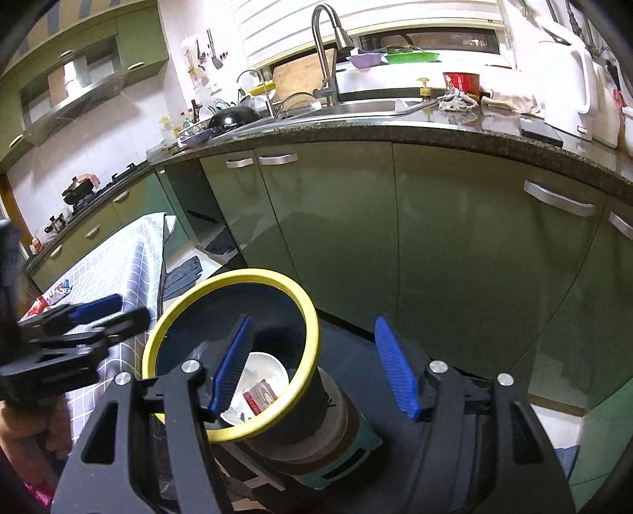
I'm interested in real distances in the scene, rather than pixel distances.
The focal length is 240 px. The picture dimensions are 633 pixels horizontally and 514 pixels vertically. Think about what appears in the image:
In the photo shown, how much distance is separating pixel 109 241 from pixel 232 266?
105.7cm

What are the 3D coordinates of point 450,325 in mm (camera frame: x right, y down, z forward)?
(353, 170, 543)

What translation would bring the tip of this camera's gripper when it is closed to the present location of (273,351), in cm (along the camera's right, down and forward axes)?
(-6.5, 11.0, 23.5)

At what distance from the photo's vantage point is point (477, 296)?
43.7cm

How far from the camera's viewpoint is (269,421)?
0.549ft

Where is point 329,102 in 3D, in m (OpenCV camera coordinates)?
(0.061, -0.606, 0.803)

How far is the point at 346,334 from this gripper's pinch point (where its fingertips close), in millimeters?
881

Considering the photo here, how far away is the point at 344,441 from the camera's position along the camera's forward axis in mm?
383

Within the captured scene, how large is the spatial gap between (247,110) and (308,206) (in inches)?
30.01

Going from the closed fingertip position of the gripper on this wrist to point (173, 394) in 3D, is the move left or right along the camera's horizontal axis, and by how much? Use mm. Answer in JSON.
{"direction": "left", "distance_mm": 44}

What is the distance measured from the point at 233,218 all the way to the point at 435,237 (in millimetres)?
799

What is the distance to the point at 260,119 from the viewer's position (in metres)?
1.016

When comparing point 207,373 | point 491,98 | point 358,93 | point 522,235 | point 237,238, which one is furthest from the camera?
point 237,238

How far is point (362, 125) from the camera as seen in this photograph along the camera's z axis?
1.247 ft

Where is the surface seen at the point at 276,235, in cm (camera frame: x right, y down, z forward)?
(-12.5, -8.3, 82.0)

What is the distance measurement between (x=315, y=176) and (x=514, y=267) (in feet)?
1.536

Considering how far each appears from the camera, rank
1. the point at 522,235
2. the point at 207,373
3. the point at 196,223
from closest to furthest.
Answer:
the point at 207,373 → the point at 522,235 → the point at 196,223

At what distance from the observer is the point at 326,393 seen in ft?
1.264

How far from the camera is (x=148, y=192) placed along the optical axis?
1374mm

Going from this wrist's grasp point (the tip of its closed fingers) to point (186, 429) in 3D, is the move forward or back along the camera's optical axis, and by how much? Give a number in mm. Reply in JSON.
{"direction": "back", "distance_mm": 84}

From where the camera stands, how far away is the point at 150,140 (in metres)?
1.618

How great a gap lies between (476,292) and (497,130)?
0.333 m

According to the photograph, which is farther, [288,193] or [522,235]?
[288,193]

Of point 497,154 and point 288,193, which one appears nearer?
point 497,154

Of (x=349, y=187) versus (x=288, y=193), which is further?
(x=288, y=193)

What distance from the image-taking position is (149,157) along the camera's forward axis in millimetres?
1635

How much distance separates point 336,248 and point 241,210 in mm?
427
